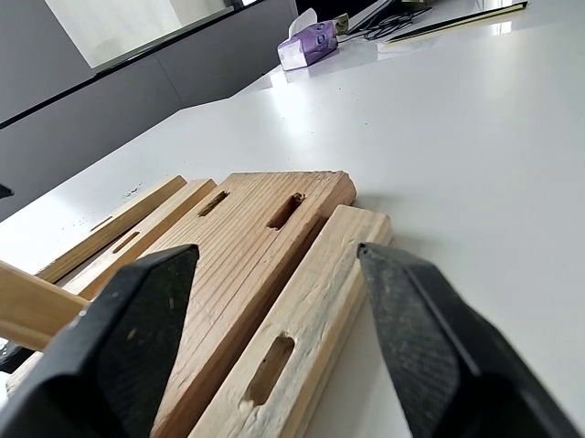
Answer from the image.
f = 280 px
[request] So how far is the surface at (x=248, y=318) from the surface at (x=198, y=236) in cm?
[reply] 9.6
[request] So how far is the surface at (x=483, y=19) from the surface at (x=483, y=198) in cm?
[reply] 45.9
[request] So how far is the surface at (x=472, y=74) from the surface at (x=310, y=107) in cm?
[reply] 20.9
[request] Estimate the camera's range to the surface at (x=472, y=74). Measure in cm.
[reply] 29.4
